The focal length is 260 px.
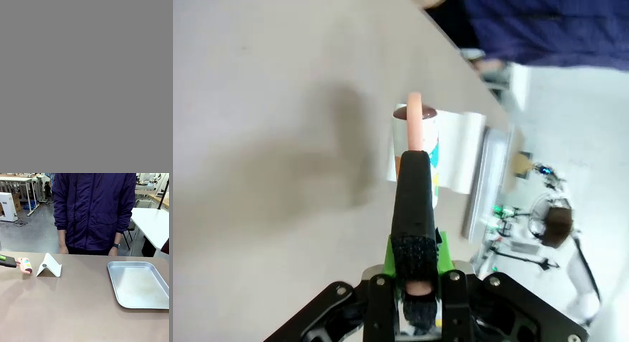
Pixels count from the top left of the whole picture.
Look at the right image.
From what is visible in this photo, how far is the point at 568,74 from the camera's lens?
10.990ft

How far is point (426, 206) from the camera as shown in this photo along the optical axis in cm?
12.2

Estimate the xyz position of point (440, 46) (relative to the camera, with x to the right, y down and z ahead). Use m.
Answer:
(0.059, -0.230, 0.385)

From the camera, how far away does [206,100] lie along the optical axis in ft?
0.424

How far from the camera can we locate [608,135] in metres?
3.066

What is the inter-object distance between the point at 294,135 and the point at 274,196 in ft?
0.180

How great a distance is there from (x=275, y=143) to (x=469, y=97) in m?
0.474

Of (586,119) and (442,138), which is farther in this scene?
(586,119)

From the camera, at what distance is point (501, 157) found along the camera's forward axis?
0.967 m

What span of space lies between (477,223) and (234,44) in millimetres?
876

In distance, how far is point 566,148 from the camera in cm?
349.2

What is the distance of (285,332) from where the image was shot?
2.89 inches

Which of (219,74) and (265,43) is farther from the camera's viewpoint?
(265,43)

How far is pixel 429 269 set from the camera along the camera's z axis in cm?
10.9

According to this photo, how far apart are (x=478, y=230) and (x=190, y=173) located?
0.869m

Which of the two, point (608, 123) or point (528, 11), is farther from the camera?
point (608, 123)

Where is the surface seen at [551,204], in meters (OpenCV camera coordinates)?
(0.538, 0.075, 0.847)
